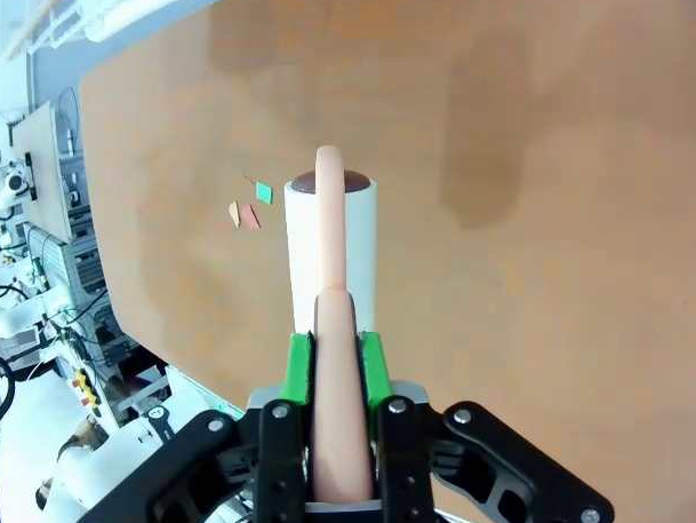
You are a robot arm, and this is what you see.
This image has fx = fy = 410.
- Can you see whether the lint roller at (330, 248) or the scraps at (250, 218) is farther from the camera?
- The scraps is further.
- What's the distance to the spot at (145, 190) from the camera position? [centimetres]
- The spot at (145, 190) sits about 60.3 centimetres away.
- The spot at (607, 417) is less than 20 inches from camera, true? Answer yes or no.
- yes
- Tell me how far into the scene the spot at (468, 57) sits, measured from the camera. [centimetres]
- Maybe 27.3 centimetres.
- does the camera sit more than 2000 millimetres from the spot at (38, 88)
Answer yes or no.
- yes
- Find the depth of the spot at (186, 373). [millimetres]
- 689 millimetres.
